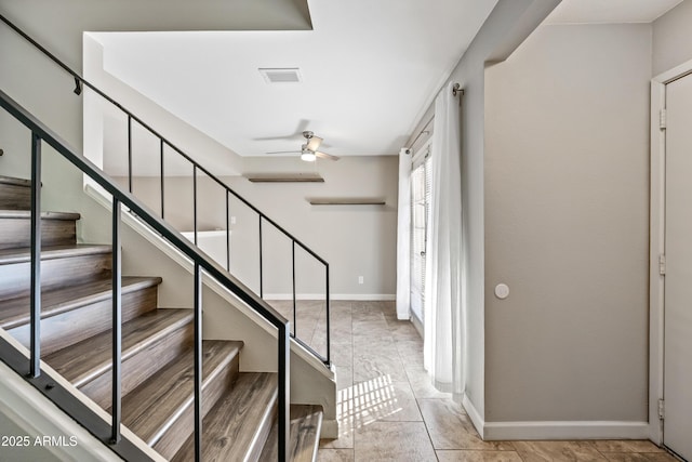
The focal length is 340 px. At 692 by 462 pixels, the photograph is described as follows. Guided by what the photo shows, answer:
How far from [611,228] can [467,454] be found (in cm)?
157

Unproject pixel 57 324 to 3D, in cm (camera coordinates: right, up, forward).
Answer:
(-117, -38, 138)

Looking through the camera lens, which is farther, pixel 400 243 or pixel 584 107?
pixel 400 243

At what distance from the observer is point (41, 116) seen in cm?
218

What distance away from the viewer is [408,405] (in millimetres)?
2459

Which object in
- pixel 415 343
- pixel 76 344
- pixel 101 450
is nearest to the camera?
pixel 101 450

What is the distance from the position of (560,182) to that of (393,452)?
187 cm

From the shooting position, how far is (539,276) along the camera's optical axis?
80.8 inches

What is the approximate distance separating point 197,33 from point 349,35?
0.96 meters

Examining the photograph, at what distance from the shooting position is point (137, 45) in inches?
91.1

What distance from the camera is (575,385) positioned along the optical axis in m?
2.04

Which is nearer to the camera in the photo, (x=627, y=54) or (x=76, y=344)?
(x=76, y=344)

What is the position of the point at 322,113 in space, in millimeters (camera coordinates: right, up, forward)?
(-248, 1259, 3631)

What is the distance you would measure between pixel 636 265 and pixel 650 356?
0.55 m

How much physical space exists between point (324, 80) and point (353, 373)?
2.51 metres

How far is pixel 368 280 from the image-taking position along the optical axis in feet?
19.0

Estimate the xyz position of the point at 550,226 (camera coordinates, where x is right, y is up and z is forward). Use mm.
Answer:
(1235, 26, 2049)

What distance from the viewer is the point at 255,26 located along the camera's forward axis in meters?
2.12

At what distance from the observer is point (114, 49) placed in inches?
92.7

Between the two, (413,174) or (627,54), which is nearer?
(627,54)

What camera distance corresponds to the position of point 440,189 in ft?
8.33

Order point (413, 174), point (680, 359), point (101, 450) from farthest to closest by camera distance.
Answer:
point (413, 174), point (680, 359), point (101, 450)

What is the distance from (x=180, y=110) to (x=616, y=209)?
12.7 feet
